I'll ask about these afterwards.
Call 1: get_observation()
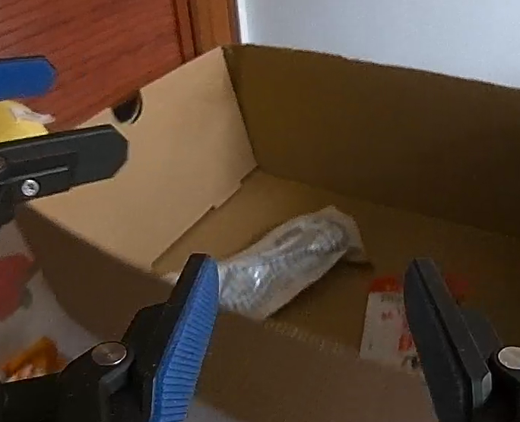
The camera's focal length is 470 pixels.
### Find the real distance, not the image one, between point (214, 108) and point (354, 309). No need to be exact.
20 cm

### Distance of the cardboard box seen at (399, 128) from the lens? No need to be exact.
34 cm

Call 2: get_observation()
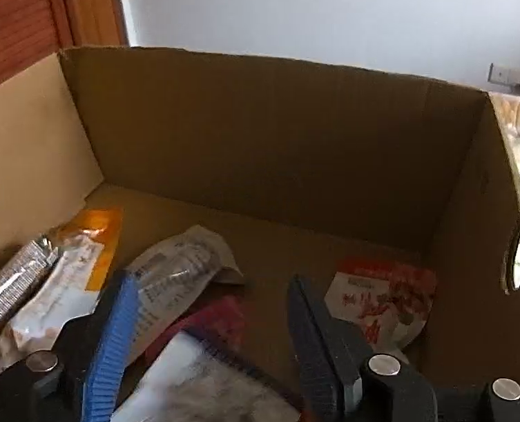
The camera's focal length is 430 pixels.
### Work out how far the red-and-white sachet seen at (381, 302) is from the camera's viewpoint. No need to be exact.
24 cm

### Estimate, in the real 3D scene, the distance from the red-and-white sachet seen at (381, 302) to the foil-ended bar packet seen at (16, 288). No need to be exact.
21 cm

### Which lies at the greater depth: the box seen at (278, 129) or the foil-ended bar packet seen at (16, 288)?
the box

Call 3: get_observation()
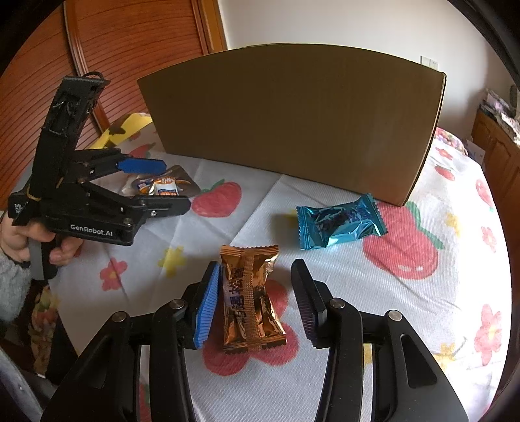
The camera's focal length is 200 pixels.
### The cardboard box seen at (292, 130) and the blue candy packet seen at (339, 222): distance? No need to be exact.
8 cm

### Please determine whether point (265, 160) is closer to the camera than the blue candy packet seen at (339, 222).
nope

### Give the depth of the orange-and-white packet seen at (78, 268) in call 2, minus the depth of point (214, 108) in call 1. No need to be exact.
-15 cm

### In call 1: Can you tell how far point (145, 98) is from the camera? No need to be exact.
33 cm

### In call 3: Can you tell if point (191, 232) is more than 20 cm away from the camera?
nope

